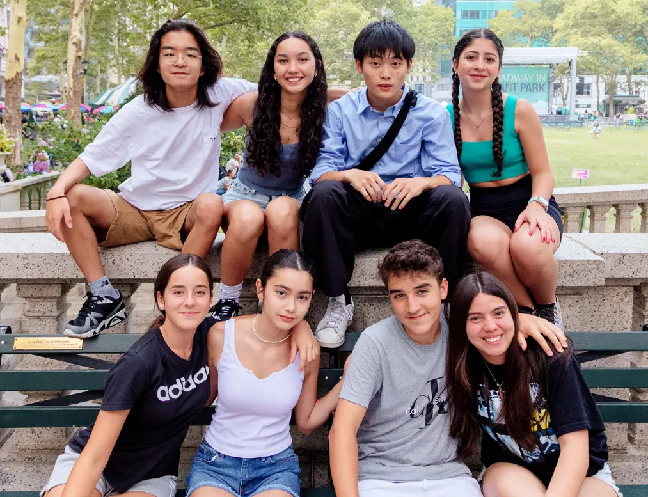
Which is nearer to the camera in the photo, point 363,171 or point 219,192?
point 363,171

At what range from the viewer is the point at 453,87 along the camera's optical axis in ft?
10.2

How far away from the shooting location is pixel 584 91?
131 ft

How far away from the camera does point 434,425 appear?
7.89 feet

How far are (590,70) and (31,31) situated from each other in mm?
50487

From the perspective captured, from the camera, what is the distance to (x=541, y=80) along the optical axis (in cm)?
2045

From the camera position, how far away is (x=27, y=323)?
9.18ft

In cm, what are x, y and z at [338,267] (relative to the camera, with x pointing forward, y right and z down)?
(253, 6, 8)

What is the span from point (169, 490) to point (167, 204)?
1.38 metres

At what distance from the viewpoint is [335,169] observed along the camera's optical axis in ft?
9.27

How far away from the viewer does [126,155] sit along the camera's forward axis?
3.01 meters

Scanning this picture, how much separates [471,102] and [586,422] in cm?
168

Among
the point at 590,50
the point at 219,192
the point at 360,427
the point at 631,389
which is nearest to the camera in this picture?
the point at 360,427

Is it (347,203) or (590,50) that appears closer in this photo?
(347,203)

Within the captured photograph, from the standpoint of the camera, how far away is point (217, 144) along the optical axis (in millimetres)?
3111

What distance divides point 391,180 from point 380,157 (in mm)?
126

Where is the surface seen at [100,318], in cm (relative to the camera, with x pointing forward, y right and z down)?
(263, -102, 32)

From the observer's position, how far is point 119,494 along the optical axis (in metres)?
2.29

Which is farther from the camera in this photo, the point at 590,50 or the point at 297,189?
the point at 590,50

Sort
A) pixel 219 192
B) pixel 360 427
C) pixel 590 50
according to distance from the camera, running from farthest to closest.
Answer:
pixel 590 50 > pixel 219 192 > pixel 360 427

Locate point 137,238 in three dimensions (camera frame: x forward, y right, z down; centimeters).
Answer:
(287, -93, -5)

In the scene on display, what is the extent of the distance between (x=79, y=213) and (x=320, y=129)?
4.06 ft

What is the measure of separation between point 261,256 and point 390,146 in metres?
0.84
